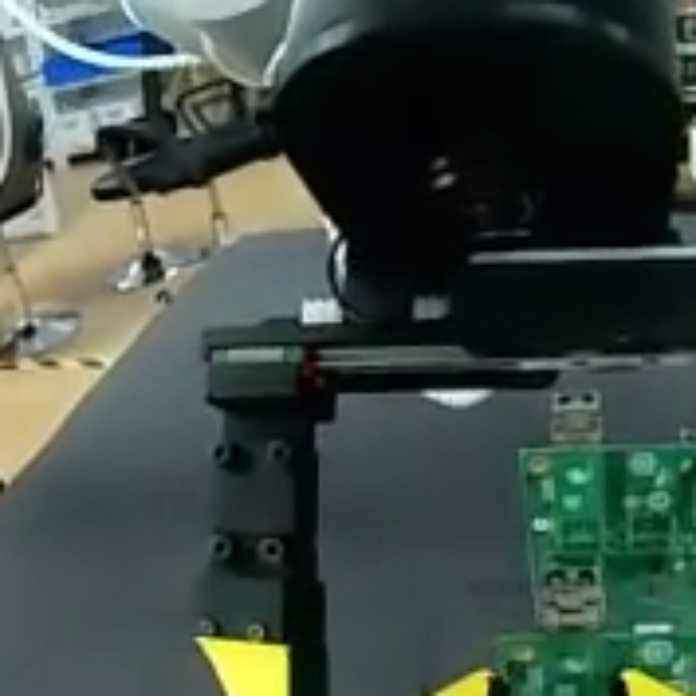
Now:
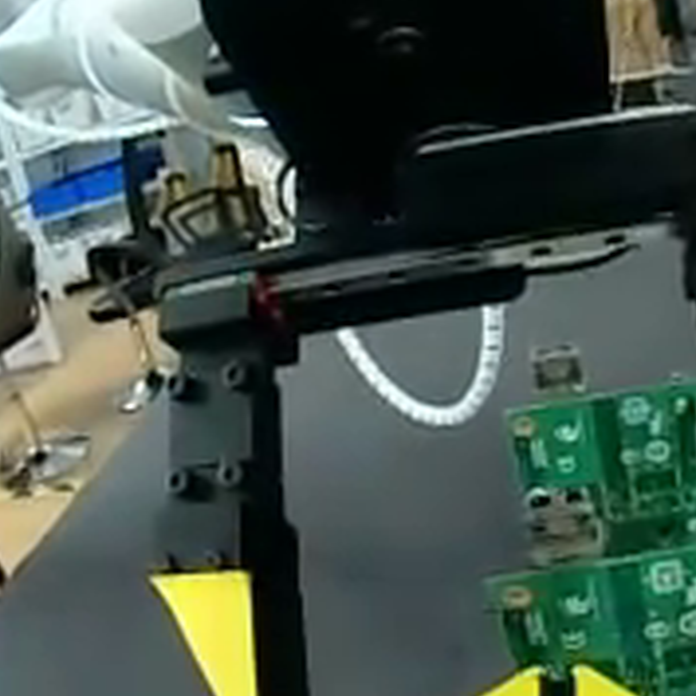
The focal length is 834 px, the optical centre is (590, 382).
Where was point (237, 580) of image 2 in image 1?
[277, 650]
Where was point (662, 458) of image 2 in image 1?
[661, 507]
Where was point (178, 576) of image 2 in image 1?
[221, 639]
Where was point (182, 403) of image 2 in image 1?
[228, 470]
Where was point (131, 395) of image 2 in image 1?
[125, 276]
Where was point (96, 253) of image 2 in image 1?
[106, 132]
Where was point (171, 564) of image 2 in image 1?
[214, 627]
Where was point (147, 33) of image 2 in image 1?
[190, 9]
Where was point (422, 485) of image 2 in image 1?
[421, 448]
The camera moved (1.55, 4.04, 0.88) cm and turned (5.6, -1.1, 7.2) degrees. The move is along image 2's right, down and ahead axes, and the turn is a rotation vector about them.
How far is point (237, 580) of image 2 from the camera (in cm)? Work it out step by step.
Same point in image 1: (277, 650)
Lens distortion: too large to triangulate
Depth by eye ≈ 13.9 cm
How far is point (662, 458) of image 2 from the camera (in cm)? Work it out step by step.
Same point in image 1: (661, 507)
Lens distortion: small
With the camera's turn undone = (661, 507) rotated by (-5.6, 1.1, -7.2) degrees = (699, 581)
Disparity in y = 581 - 458 = 123 px
Pixels from centre = 581 - 382 = 199 px
Depth = (focal length × move down - pixels from centre × move ahead) / disparity = (834 × 4.04 - 199 × 0.88) / 123 = (3369.36 - 175.12) / 123 = 3194.24 / 123 = 26.0 cm
